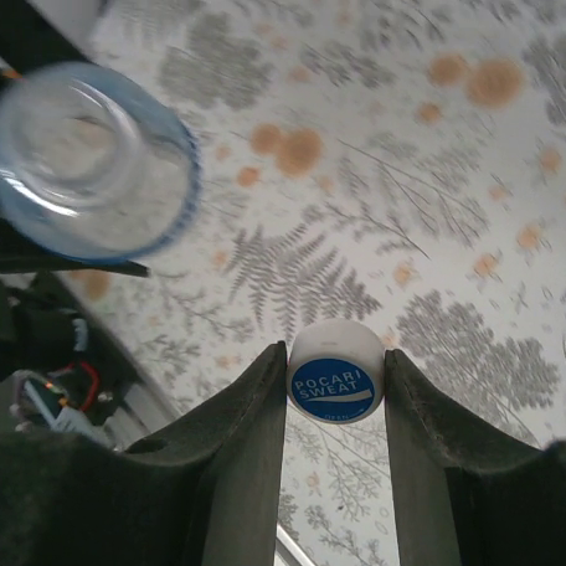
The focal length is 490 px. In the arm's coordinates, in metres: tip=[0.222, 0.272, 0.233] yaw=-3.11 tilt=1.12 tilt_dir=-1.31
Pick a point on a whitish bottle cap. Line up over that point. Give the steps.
Whitish bottle cap: pixel (335, 365)
Spot straight below the gripper: (336, 357)
Gap right in the picture ≈ 0.005 m
Gap up in the picture ≈ -0.003 m
Picture right, in the arm's axes = (cos(yaw), sin(yaw)) = (cos(-3.11), sin(-3.11)) = (-1.000, -0.032)
Picture up, in the arm's axes = (-sin(yaw), cos(yaw)) = (0.032, -1.000)
Move = gap right × picture right + gap up × picture up = 0.005 × (-1.000, -0.032) + (-0.003) × (0.032, -1.000) = (-0.005, 0.003) m
Goal = tip + move = (0.222, 0.272) + (-0.005, 0.003) = (0.217, 0.275) m
Length of the move = √((-0.005)² + 0.003²) = 0.006 m
Lined up to begin with (within 0.02 m)? 0.006 < 0.02, so yes
